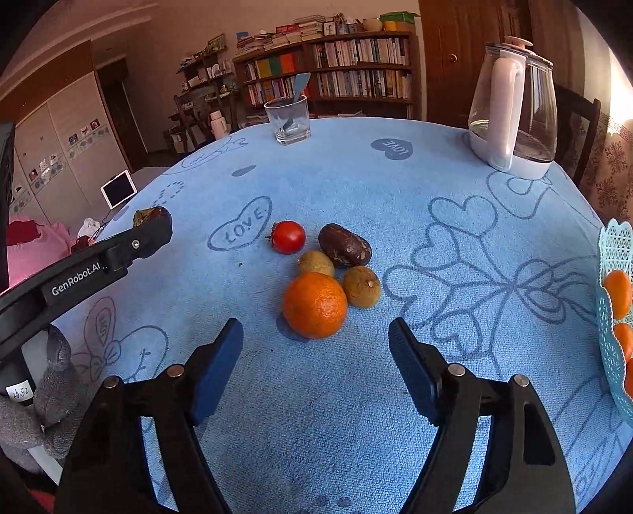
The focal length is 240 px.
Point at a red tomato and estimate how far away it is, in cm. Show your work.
Location: (288, 237)
Opposite edges: (270, 237), (306, 237)
Size in pixels = 306 - 270 = 36 px
True size ≈ 2.9 cm
Distance from the camera = focal length · true size / size in pixels = 240 · 2.9 / 36 = 19.3 cm
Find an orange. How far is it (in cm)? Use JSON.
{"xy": [315, 305], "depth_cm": 13.0}
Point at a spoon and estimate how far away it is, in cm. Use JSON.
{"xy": [300, 84], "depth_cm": 28.9}
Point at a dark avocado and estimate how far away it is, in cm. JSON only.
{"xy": [345, 244], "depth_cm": 16.0}
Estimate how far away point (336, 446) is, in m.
0.10
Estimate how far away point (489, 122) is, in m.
0.19
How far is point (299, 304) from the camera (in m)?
0.13
